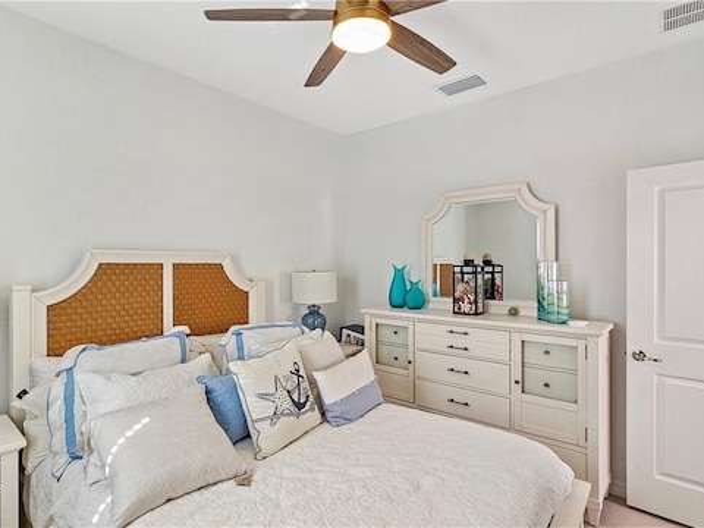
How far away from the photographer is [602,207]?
2.79 m

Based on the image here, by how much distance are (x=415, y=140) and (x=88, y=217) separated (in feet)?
8.32

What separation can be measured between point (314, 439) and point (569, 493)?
1.15m

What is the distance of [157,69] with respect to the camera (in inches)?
102

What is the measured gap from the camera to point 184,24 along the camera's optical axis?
7.09 ft

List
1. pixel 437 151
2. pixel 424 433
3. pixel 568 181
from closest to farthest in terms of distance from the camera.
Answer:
1. pixel 424 433
2. pixel 568 181
3. pixel 437 151

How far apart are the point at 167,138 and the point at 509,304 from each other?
8.41ft

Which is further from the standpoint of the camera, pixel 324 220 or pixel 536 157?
pixel 324 220

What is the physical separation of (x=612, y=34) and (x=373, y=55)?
4.26ft

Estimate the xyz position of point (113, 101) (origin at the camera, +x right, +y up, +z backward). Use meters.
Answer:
(-1.38, 0.94, -2.38)

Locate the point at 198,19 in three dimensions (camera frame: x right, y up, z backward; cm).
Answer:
(-78, 124, -213)

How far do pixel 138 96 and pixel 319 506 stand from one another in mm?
2418

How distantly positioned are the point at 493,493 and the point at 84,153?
253 centimetres

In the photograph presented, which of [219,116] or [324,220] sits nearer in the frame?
[219,116]

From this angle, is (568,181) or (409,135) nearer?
(568,181)

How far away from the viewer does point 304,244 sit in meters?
3.60

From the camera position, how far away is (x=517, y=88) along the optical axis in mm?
3080

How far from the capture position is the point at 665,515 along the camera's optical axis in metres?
2.42

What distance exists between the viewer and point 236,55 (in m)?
2.47

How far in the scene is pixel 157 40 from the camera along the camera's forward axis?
2307 millimetres

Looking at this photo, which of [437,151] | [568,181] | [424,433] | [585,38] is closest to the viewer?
[424,433]

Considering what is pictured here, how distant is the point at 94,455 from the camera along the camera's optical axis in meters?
1.55

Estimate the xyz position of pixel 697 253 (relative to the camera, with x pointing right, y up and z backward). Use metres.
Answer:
(1.79, 0.06, -2.34)
